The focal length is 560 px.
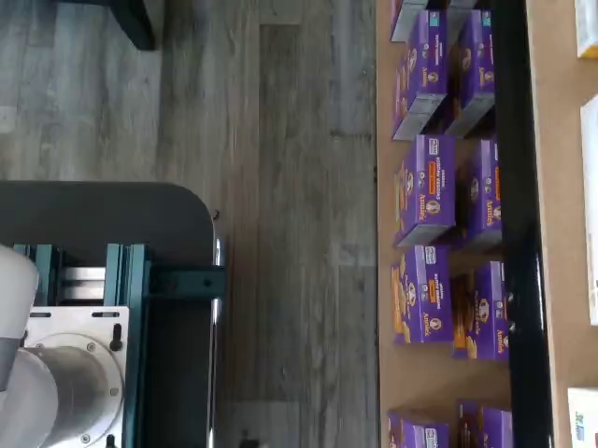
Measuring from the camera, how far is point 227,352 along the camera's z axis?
1.03 metres

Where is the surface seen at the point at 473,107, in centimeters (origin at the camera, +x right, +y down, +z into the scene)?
(25.2, -19.1, 85.6)

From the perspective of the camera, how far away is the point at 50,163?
1.09 m

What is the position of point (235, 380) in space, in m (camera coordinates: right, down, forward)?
(-0.129, 0.265, 1.022)

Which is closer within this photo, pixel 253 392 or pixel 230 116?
pixel 253 392

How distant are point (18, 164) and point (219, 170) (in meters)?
0.39

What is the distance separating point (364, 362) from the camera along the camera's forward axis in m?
1.03

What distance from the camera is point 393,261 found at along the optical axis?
0.99 meters

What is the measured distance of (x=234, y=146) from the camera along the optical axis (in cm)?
109.7

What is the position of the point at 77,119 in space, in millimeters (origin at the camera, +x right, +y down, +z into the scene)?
(-448, -223, 1106)

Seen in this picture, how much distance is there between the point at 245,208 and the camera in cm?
107.6

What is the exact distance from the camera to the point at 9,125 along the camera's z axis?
1.10m

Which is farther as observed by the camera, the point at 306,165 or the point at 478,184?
the point at 306,165

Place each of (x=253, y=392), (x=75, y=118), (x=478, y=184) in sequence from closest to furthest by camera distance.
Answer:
(x=478, y=184) → (x=253, y=392) → (x=75, y=118)

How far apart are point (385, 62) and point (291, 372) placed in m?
0.60

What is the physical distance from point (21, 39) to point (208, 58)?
0.38 meters

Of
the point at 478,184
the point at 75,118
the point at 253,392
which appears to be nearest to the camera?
the point at 478,184

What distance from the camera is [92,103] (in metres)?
1.11

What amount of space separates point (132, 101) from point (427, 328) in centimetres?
71.9

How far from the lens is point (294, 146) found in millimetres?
1098

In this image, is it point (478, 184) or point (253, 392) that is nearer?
point (478, 184)

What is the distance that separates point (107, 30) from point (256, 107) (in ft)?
1.11

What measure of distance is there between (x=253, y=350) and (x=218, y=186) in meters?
0.32
